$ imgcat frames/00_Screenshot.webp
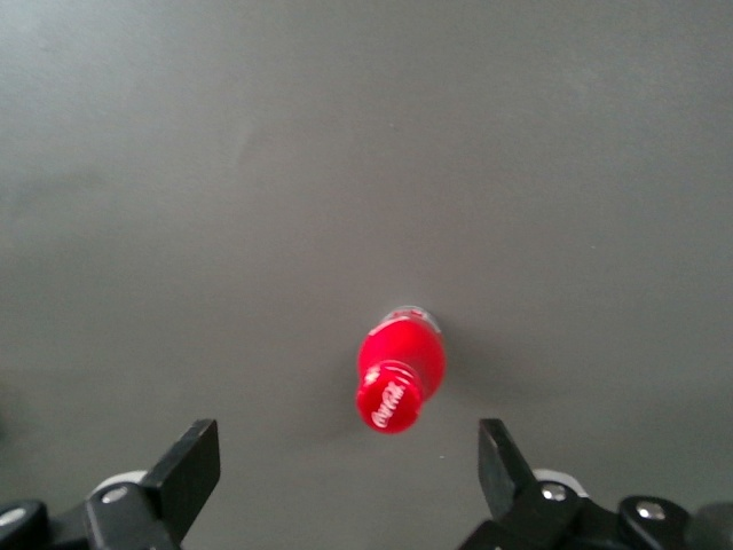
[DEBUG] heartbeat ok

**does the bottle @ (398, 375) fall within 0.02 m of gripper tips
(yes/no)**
no

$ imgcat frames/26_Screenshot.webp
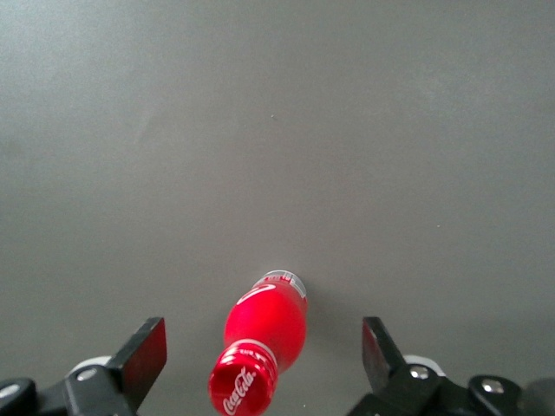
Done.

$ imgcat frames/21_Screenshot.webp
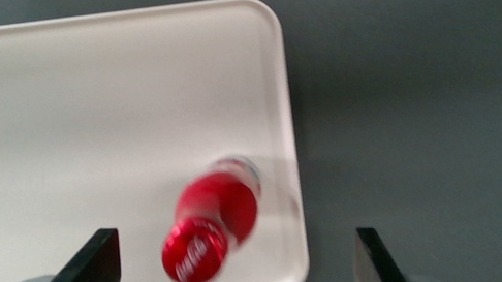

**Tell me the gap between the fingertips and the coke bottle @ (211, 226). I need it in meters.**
0.025 m

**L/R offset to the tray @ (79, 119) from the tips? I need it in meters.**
0.154 m left

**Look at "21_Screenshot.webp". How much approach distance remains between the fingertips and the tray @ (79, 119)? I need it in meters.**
0.207 m

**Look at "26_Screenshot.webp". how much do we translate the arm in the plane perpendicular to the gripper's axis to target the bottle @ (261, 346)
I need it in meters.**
0.001 m right and 0.005 m down

